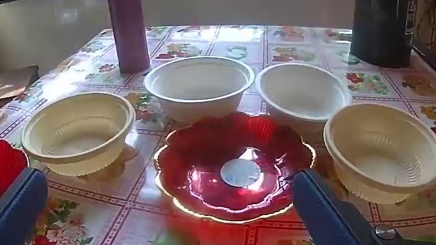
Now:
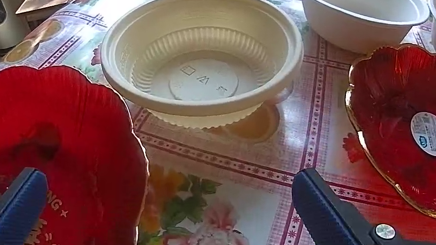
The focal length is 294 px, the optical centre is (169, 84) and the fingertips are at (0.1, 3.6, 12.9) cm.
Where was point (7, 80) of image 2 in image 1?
out of view
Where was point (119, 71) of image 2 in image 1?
[30, 144]
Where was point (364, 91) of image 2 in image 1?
[177, 149]
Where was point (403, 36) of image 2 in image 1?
[236, 105]
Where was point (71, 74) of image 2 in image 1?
[3, 145]
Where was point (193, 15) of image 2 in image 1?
[81, 110]
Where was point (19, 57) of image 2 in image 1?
out of view
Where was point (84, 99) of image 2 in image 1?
[12, 161]
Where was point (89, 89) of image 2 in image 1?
[12, 153]
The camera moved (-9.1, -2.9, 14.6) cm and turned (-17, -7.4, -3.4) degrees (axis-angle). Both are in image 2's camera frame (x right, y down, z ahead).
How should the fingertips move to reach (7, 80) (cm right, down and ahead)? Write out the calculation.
Same point in image 1: out of view, so can't triangulate
Depth by eye ≈ 20.2 cm
Right of the camera ≈ -12.5 cm
Down from the camera ≈ -0.4 cm
From the fingertips = (right, down, depth) - fingertips = (-12.5, -0.4, 20.2) - (0.1, 3.6, 12.9) = (-12.6, -4.0, 7.3) cm
Is that point where the fingertips would close? no
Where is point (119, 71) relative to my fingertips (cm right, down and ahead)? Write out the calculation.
Same point in image 1: (30, 144)
Lens distortion: too large to triangulate
Depth by eye ≈ 20.4 cm
Right of the camera = (x - centre x) * depth / focal length = (119 - 169) * 20.4 / 294 = -3.5 cm
Down from the camera = (y - centre y) * depth / focal length = (71 - 84) * 20.4 / 294 = -0.9 cm
From the fingertips = (right, down, depth) - fingertips = (-3.5, -0.9, 20.4) - (0.1, 3.6, 12.9) = (-3.6, -4.5, 7.5) cm
Is that point where the fingertips would close? no
